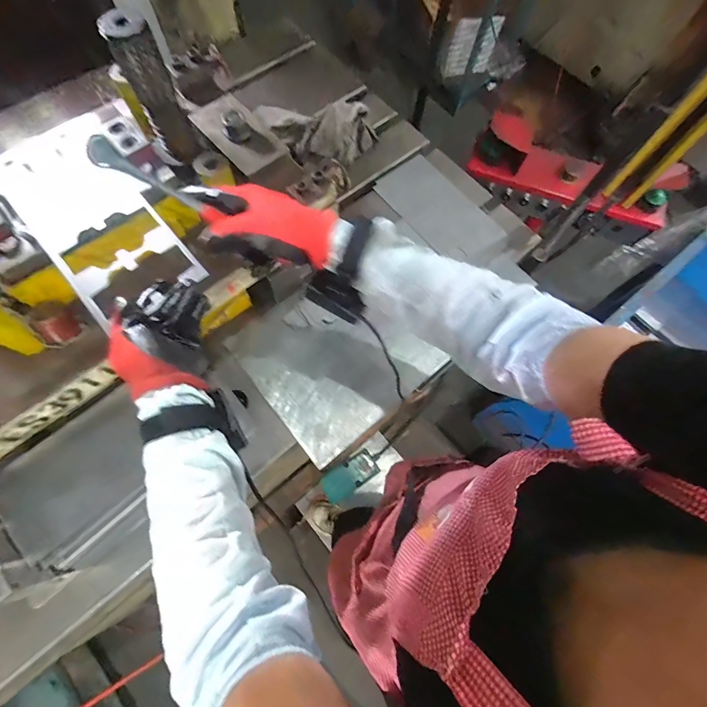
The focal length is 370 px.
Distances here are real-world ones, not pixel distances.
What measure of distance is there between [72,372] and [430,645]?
0.517 m

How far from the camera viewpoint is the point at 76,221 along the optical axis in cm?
43.4

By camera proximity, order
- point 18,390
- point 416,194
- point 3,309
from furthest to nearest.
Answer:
point 416,194 → point 18,390 → point 3,309

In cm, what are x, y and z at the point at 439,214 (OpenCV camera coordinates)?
(16.5, -26.5, 71.3)

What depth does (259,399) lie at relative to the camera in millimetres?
593

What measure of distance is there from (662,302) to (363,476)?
50.56 inches

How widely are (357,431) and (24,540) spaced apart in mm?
430

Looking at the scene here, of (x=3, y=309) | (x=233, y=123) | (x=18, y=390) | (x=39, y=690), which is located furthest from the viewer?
(x=39, y=690)

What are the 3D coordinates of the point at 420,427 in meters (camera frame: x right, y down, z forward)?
(0.256, 0.284, 1.429)

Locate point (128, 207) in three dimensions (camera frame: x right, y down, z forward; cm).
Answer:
(-26.6, -17.2, 44.2)

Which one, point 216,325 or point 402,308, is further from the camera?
point 216,325

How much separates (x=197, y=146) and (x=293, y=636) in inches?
22.81

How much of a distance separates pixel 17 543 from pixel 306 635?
0.394m

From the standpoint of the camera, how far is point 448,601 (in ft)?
0.754

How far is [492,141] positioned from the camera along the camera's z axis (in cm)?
106.2

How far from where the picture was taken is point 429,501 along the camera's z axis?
46.1 centimetres

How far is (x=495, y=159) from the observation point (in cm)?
109.2

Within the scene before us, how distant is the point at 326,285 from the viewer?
0.395m

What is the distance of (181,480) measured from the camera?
30.4cm

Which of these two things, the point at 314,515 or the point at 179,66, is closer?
the point at 179,66

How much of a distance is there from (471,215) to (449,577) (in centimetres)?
64.7

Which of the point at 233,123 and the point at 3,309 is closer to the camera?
the point at 3,309

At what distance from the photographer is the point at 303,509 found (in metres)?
1.303
